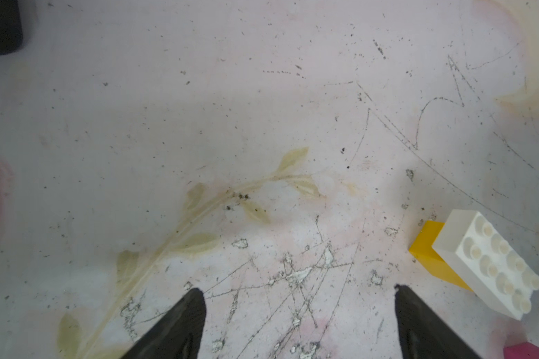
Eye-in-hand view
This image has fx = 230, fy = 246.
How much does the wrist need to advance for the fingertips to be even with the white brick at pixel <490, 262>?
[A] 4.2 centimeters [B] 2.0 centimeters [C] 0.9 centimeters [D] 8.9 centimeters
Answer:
[A] 4.2 centimeters
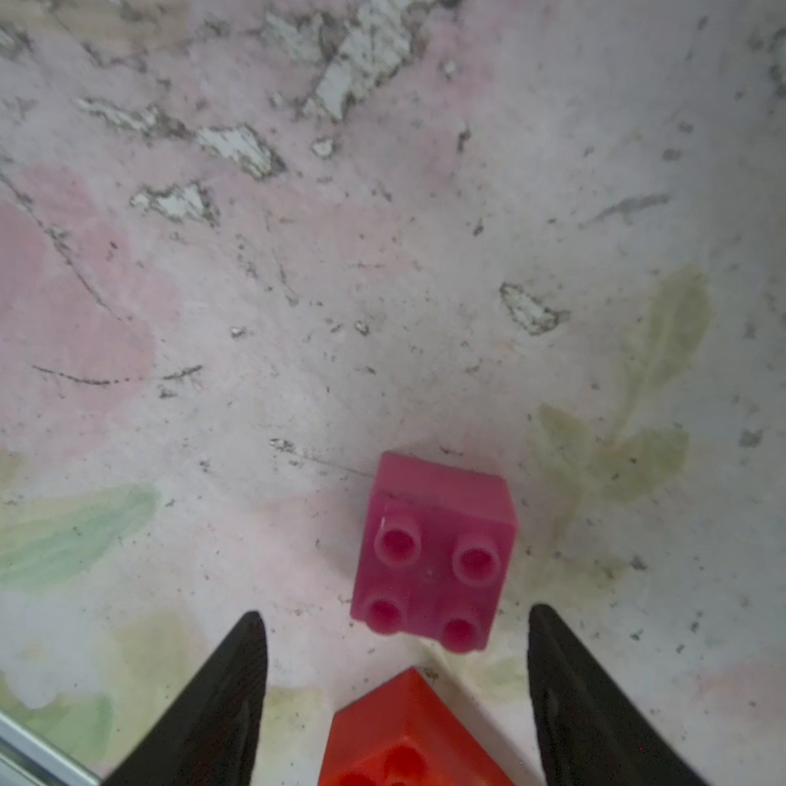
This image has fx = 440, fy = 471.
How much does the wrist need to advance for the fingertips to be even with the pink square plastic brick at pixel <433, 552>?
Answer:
0.6 centimeters
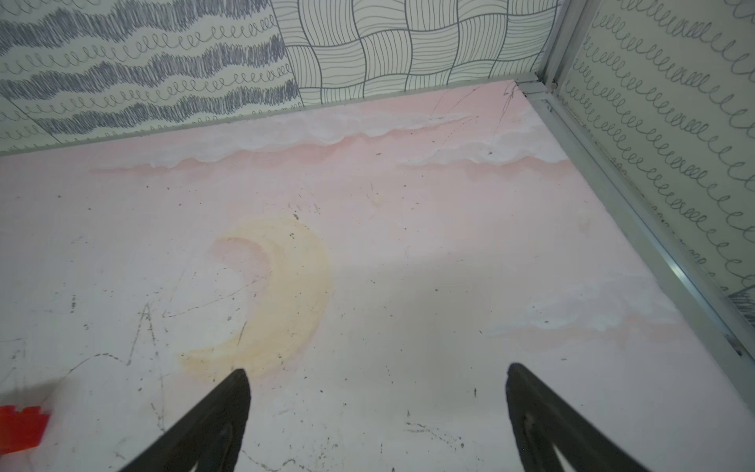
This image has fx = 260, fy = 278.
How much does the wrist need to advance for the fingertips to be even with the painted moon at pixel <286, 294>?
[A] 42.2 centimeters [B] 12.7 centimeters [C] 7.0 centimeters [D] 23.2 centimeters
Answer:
[B] 12.7 centimeters
